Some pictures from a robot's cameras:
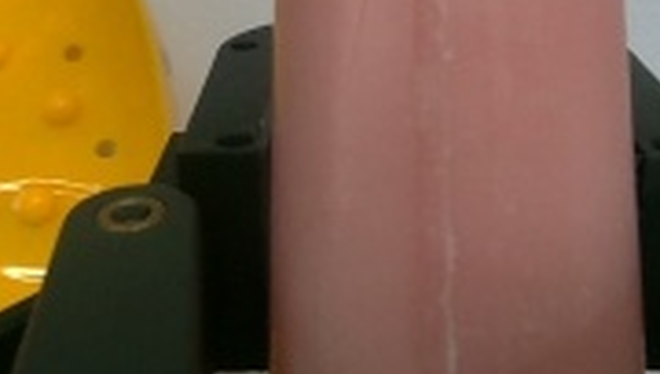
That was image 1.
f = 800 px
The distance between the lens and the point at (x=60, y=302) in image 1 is 6.9 centimetres.
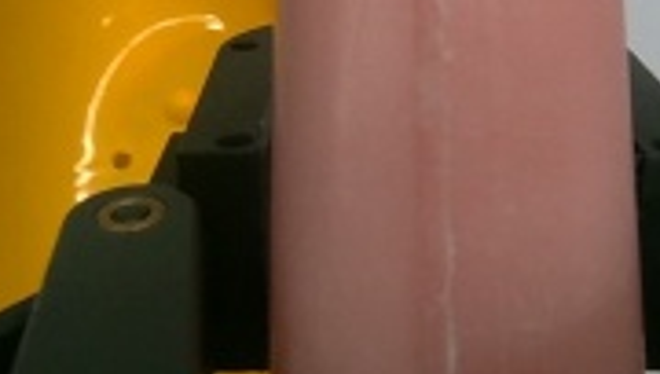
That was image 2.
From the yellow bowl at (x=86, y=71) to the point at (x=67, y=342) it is 10.9 centimetres.
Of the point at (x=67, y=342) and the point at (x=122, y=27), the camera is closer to the point at (x=67, y=342).
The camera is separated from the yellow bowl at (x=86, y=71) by 16.3 centimetres.
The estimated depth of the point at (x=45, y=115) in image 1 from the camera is 17.0 centimetres.
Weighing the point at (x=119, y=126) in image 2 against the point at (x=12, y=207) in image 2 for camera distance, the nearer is the point at (x=12, y=207) in image 2.
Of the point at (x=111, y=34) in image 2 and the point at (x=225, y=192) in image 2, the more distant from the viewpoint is the point at (x=111, y=34) in image 2.
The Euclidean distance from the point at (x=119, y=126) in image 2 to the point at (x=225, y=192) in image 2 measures 9.2 centimetres.
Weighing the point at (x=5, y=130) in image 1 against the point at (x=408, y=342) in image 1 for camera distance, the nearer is the point at (x=408, y=342) in image 1.
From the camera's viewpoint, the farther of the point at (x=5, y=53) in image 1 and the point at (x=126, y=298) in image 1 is the point at (x=5, y=53) in image 1.
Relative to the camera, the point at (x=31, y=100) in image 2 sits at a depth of 15.2 centimetres.
